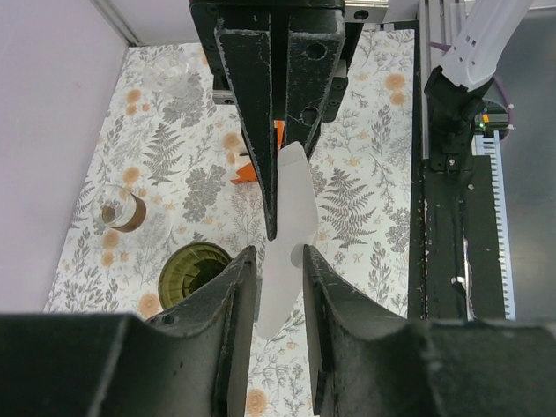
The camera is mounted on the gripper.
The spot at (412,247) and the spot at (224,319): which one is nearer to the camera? spot at (224,319)
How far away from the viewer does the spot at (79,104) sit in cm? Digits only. 78.6
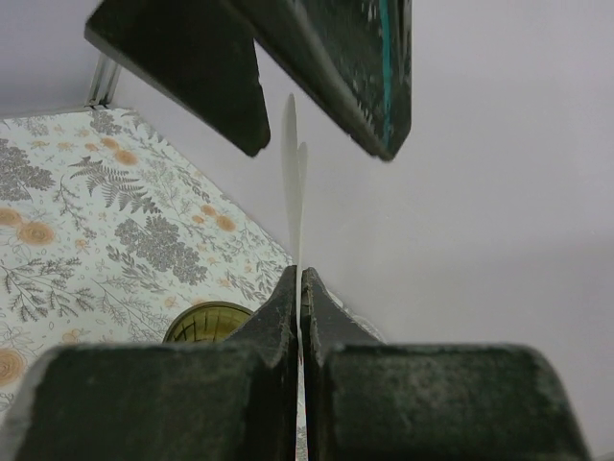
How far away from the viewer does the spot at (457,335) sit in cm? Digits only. 69.2
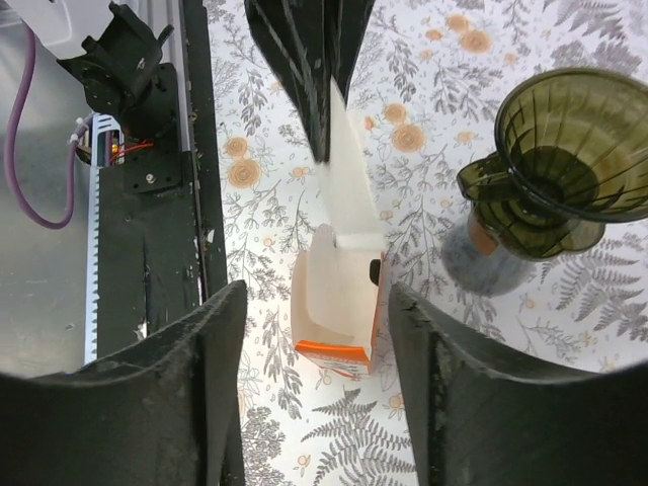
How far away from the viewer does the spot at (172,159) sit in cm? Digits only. 48.1
